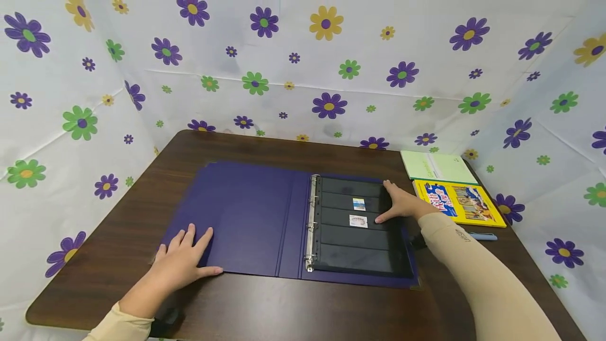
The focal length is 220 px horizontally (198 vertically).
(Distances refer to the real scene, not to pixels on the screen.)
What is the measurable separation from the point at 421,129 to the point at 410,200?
11.95 inches

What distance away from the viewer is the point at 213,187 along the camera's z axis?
0.575m

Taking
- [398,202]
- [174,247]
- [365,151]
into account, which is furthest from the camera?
[365,151]

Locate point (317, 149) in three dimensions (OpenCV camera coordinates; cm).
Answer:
(4.9, -7.9, 74.6)

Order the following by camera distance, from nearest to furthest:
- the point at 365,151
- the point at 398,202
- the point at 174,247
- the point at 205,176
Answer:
the point at 174,247
the point at 398,202
the point at 205,176
the point at 365,151

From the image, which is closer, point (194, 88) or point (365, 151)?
point (194, 88)

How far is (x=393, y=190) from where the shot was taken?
0.569 meters

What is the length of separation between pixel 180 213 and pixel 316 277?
13.81 inches

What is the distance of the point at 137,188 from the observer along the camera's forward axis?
580mm

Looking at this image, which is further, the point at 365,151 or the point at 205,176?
the point at 365,151

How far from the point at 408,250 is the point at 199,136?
72.1 cm

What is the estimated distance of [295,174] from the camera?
2.110ft

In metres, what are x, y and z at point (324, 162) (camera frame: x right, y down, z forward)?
(0.068, -0.029, 0.698)

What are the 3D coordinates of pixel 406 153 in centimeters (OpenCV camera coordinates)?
(35.2, -6.7, 75.2)

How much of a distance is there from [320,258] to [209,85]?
572 millimetres

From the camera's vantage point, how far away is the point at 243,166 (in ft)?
2.086

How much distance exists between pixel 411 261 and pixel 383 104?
0.451 metres

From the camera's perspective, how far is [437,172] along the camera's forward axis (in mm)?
706

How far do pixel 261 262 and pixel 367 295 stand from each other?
0.739ft

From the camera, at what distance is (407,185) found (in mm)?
655

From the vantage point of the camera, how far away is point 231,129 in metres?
0.742

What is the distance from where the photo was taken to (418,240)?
1.598 feet
